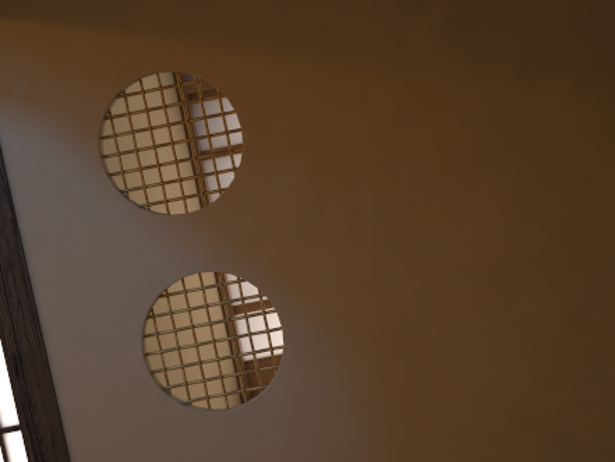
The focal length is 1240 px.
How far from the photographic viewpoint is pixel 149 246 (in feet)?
12.1

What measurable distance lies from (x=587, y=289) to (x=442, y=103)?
2.27 ft

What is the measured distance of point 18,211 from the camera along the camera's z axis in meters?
3.69

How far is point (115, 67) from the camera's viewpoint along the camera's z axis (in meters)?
3.66

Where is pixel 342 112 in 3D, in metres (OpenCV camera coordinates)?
(0.10, -0.34, 3.62)

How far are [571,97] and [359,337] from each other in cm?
94

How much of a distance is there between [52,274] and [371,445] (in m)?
1.07

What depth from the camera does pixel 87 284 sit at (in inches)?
145

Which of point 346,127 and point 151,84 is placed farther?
point 151,84

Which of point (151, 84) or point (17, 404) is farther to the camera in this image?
point (151, 84)

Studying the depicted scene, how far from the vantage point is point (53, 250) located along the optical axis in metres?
3.69

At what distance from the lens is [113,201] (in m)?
3.68

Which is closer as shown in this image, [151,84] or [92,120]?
[92,120]

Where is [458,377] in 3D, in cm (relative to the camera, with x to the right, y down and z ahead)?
(45, 43, 364)

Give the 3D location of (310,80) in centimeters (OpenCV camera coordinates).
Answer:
(1, -44, 362)

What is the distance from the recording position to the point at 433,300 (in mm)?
3631

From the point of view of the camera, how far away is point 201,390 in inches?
260

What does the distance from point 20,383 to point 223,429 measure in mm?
620

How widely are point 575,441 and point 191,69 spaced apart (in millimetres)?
1576

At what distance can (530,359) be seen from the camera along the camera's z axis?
11.9 feet

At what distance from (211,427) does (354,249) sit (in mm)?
686
